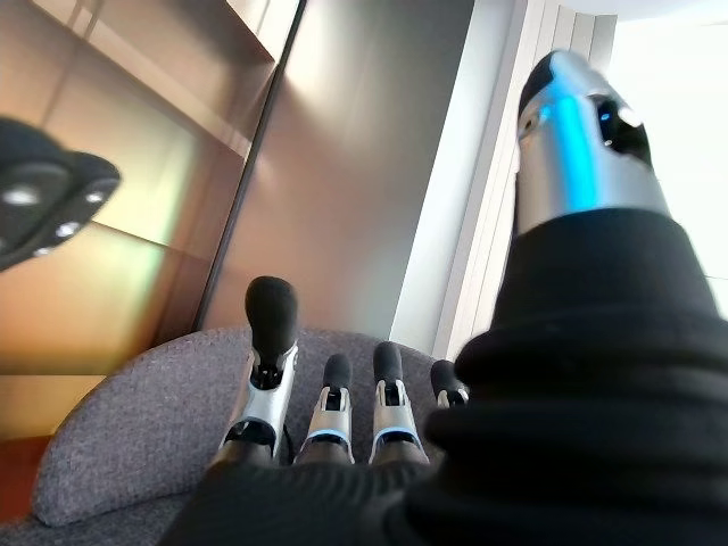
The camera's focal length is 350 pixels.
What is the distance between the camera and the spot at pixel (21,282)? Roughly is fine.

Approx. 32 inches.

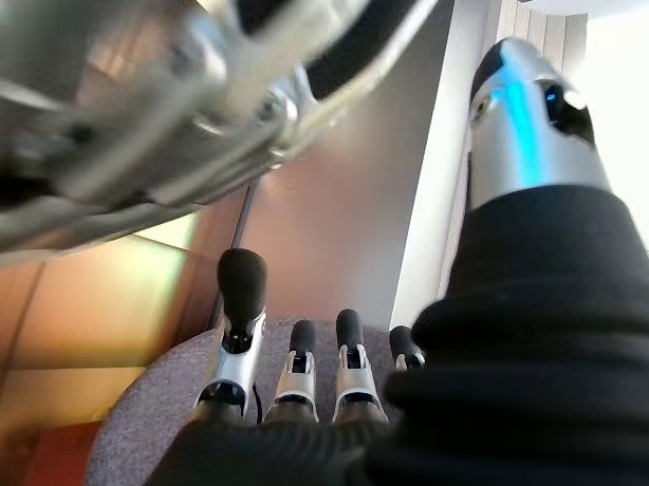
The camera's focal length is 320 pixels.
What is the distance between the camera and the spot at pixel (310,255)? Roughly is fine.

Approx. 43 inches.

